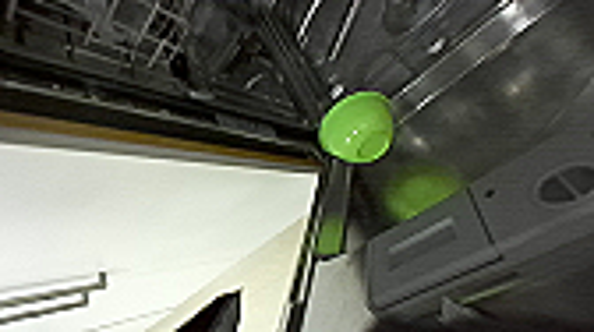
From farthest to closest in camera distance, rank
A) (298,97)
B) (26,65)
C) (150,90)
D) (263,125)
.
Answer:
(298,97) → (263,125) → (150,90) → (26,65)

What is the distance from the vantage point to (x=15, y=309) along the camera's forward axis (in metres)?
0.595

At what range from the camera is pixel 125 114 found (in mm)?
373

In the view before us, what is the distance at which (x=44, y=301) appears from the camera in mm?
621

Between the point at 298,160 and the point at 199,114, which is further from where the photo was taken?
the point at 298,160

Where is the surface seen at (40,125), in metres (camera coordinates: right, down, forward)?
(-0.249, -0.040, 0.311)

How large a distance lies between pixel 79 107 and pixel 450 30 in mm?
595

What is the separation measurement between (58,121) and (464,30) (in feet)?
2.034

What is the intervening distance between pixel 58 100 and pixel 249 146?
25.9cm

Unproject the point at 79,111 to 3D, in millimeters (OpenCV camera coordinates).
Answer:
(-235, -60, 346)

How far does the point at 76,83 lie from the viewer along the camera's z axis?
35.2 centimetres

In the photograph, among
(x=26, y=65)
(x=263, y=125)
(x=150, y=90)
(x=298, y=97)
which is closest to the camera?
(x=26, y=65)

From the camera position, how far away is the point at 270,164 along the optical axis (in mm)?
551

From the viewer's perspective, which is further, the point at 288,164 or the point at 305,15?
the point at 305,15

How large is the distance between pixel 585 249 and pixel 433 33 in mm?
478

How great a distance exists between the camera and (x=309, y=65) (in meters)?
0.754

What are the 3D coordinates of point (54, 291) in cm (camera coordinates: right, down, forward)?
(-44.9, 23.4, 59.3)

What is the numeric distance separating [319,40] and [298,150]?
0.295m

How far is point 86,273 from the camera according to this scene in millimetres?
626

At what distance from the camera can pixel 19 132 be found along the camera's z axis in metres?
0.291

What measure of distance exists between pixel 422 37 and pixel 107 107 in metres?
0.547

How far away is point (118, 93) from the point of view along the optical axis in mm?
382

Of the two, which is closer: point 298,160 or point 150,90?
point 150,90
